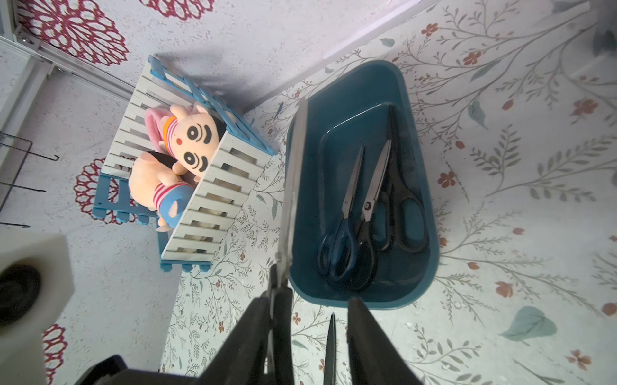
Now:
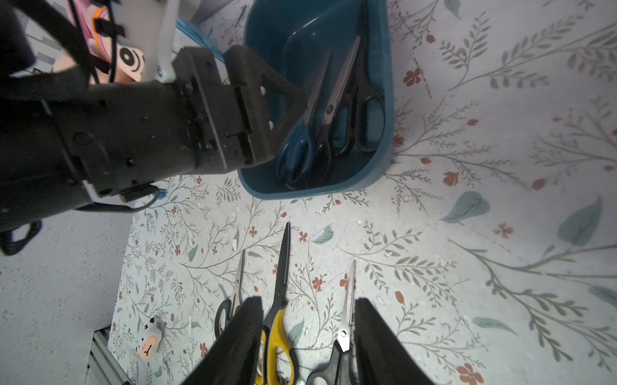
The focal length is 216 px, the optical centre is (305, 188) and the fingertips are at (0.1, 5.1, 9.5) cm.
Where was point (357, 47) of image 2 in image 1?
[388, 150]
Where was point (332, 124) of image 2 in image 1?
[371, 220]
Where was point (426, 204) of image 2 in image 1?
[481, 314]
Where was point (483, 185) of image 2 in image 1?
[543, 301]
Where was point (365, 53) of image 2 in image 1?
[397, 155]
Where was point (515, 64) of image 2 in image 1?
[553, 177]
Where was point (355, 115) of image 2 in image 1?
[393, 214]
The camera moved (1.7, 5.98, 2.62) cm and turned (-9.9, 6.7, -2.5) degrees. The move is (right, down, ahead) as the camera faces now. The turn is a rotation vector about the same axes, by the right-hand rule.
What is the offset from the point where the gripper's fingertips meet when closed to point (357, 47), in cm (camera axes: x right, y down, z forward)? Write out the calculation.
Same point in image 1: (388, 150)
Lens distortion: small, but non-square pixels can throw off triangulation
Depth by eye ≈ 24.1 cm
Right of the camera ≈ 5.8 cm
Down from the camera ≈ -14.7 cm
From the fingertips = (right, down, depth) − fingertips = (5.8, -14.7, 24.1) − (0.1, 5.1, 9.5) = (5.7, -19.8, 14.6) cm
Between the fingers? no
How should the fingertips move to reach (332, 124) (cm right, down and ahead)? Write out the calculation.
Same point in image 1: (371, 220)
Lens distortion: small, but non-square pixels can throw off triangulation
Depth by eye ≈ 24.2 cm
Right of the camera ≈ 3.0 cm
Down from the camera ≈ -6.7 cm
From the fingertips = (right, down, depth) − fingertips = (3.0, -6.7, 24.2) − (0.1, 5.1, 9.5) = (2.9, -11.8, 14.7) cm
Between the fingers? no
